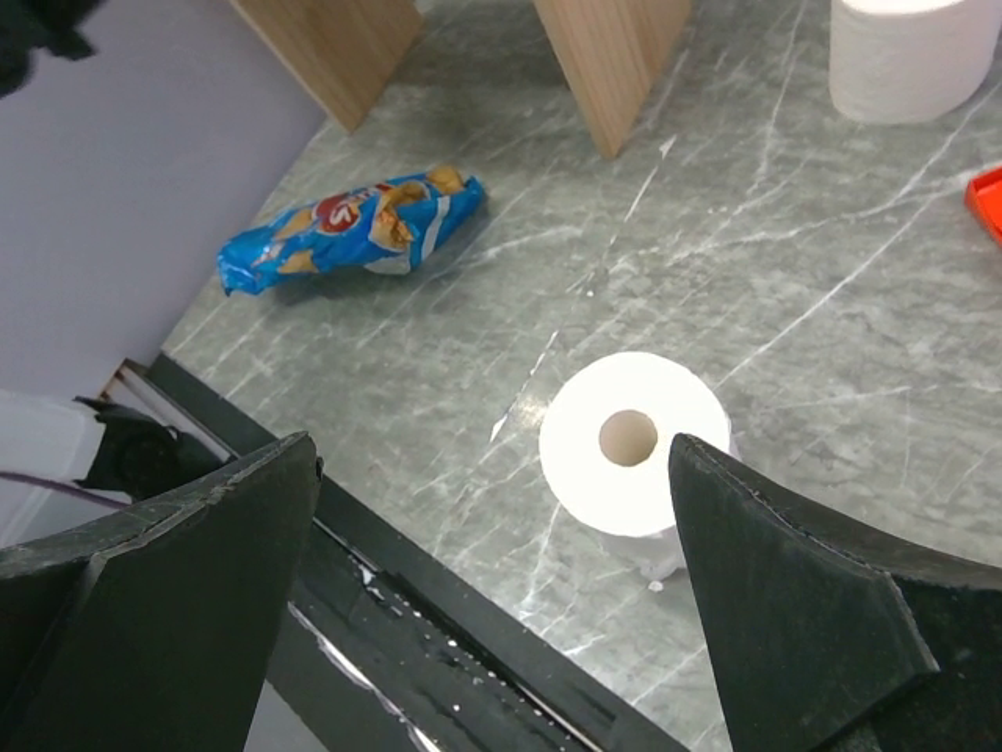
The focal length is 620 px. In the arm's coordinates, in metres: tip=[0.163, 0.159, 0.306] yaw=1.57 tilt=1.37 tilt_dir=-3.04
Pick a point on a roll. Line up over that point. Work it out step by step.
Roll: at (611, 426)
Spot straight below the gripper: (711, 598)
Offset right in the picture: about -0.030 m
Offset up in the picture: about 0.087 m
Picture right, in the arm's axes = (cos(yaw), sin(yaw)) = (cos(1.57), sin(1.57)) = (0.001, 1.000)
Picture up, in the arm's axes = (-sin(yaw), cos(yaw)) = (-1.000, 0.001)
Move = offset right * picture right + offset up * picture up = -0.030 * (0.001, 1.000) + 0.087 * (-1.000, 0.001) = (-0.087, -0.030) m
Goal = tip + move = (0.163, 0.159) + (-0.087, -0.030) = (0.076, 0.129) m
Length of the move = sqrt((-0.087)^2 + (-0.030)^2) = 0.092 m
Lined up already (within 0.02 m)? 0.092 >= 0.02, so no
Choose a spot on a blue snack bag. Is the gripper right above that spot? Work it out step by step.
Blue snack bag: at (387, 226)
Spot straight below the gripper: (711, 598)
Offset right in the picture: about -0.209 m
Offset up in the picture: about 0.295 m
Picture right, in the arm's axes = (cos(yaw), sin(yaw)) = (cos(1.57), sin(1.57)) = (0.001, 1.000)
Picture up, in the arm's axes = (-sin(yaw), cos(yaw)) = (-1.000, 0.001)
Move = offset right * picture right + offset up * picture up = -0.209 * (0.001, 1.000) + 0.295 * (-1.000, 0.001) = (-0.295, -0.209) m
Goal = tip + move = (0.163, 0.159) + (-0.295, -0.209) = (-0.132, -0.050) m
Length of the move = sqrt((-0.295)^2 + (-0.209)^2) = 0.362 m
Lined up (within 0.02 m)? 0.362 >= 0.02, so no
